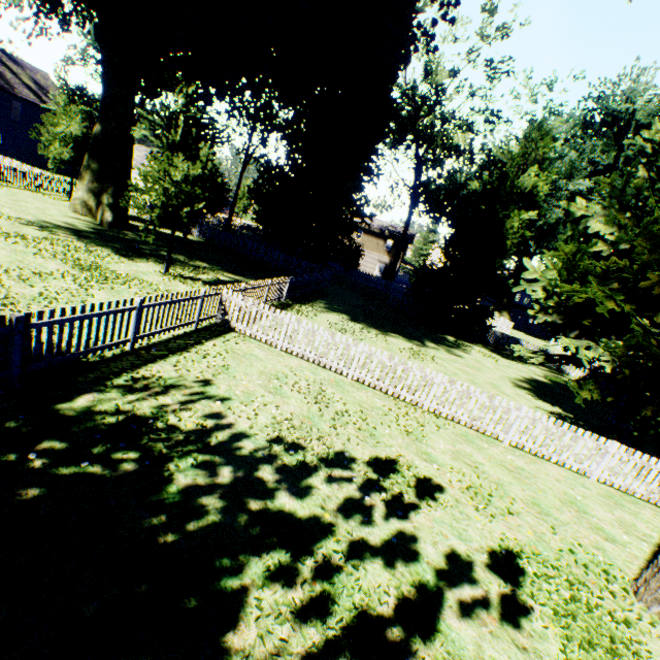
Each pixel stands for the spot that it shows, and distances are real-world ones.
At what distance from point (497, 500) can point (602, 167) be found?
143ft

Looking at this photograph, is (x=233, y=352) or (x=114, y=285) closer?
(x=233, y=352)

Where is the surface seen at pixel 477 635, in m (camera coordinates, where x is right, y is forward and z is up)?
(1.88, 4.20, -3.89)

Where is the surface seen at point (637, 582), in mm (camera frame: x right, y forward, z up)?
(5400, 5789, -4423)

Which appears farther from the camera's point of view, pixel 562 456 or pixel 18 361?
pixel 562 456

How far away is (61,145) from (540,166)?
32.4 m

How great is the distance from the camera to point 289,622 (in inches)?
144

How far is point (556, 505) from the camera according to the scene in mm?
7621

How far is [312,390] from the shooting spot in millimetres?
9047

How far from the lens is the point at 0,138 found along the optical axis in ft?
147

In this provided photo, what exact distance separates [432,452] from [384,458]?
5.32 ft

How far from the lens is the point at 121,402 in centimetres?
609

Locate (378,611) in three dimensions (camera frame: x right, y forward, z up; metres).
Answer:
(0.61, 4.09, -3.48)

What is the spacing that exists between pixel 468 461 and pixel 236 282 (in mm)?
14366

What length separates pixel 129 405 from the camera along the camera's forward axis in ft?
20.0

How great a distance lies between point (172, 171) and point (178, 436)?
37.4ft

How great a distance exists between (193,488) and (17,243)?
1338 centimetres

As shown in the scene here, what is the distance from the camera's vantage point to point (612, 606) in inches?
211

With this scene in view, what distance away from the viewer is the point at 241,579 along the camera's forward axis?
12.9ft

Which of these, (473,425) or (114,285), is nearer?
(473,425)

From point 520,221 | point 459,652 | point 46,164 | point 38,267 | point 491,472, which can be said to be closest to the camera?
point 459,652

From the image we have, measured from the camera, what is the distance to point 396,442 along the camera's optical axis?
311 inches

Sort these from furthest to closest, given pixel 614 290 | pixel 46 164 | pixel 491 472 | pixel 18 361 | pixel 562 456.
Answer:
1. pixel 46 164
2. pixel 614 290
3. pixel 562 456
4. pixel 491 472
5. pixel 18 361
